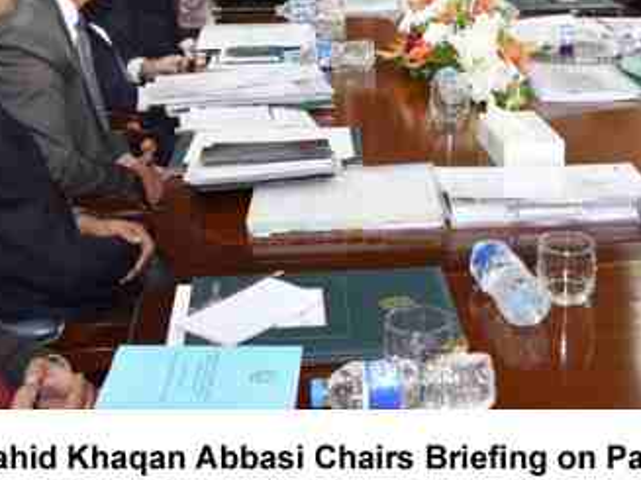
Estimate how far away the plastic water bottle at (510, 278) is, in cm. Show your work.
Opposite edges: (475, 243), (541, 323)
Actual span ≈ 14.0 cm
Apparent span = √((541 - 475)² + (323 - 243)²) = 104 px
Focal length ≈ 1260 px
Depth = focal length · actual span / apparent span = 1260 · 14.0 / 104 = 169.6 cm
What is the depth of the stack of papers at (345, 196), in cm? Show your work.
Opposite edges: (248, 205), (442, 196)
Actual span ≈ 31.6 cm
Apparent span = √((442 - 248)² + (205 - 196)²) = 194 px
Depth = focal length · actual span / apparent span = 1260 · 31.6 / 194 = 205.2 cm
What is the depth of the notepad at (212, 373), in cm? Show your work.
Opposite edges: (104, 377), (300, 377)
Actual span ≈ 22.2 cm
Apparent span = 300 - 104 = 196 px
Depth = focal length · actual span / apparent span = 1260 · 22.2 / 196 = 142.7 cm
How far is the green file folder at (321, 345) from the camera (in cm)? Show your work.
Opposite edges: (171, 319), (454, 308)
Actual span ≈ 37.9 cm
Apparent span = √((454 - 171)² + (319 - 308)²) = 283 px
Depth = focal length · actual span / apparent span = 1260 · 37.9 / 283 = 168.7 cm
